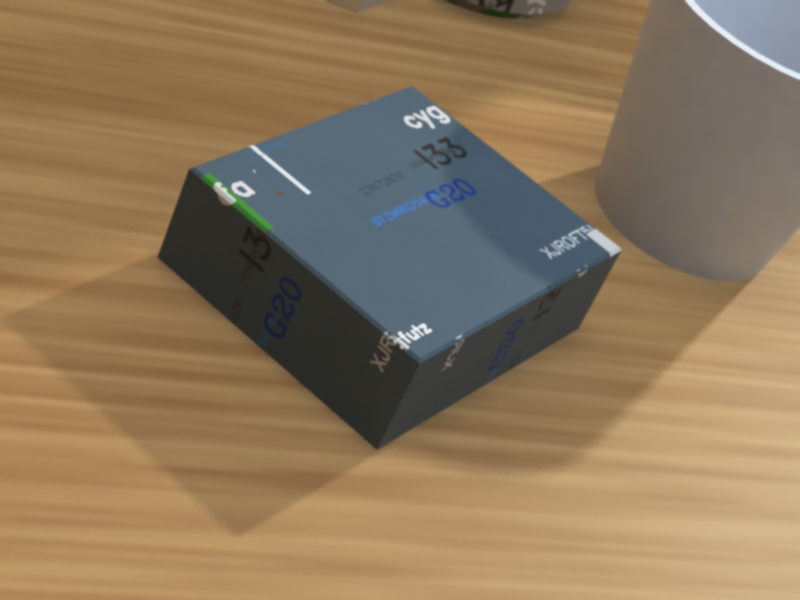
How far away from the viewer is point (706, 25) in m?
0.49

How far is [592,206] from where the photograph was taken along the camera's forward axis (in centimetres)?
55.2

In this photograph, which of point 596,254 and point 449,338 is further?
point 596,254

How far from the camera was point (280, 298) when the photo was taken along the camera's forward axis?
438 mm

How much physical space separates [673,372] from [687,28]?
9.3 cm

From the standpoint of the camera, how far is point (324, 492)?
41.8cm

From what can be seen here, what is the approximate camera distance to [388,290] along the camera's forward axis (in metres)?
0.43

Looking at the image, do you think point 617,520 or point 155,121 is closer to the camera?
point 617,520

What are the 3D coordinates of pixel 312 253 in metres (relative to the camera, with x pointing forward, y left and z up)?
(0.433, 0.020, 0.011)

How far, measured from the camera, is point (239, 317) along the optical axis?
1.470ft

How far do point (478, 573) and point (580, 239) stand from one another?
104mm

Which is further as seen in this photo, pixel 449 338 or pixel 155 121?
pixel 155 121

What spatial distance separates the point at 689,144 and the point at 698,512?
4.34 inches

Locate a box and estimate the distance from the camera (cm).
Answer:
(386, 259), 44.2 cm

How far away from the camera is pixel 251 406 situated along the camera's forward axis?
43.1 cm

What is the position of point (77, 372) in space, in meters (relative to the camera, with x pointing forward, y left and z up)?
(0.419, 0.073, -0.016)

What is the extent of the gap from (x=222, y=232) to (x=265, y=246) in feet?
0.04

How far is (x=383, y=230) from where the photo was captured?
45.0cm
